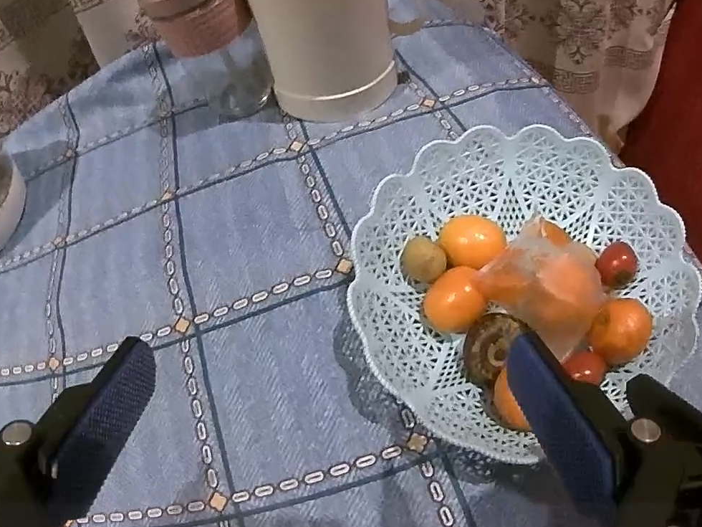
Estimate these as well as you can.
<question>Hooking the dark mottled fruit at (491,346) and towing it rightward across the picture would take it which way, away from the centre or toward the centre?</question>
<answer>Away from the centre.</answer>
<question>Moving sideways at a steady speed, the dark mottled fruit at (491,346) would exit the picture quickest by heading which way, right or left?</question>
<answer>Right.</answer>
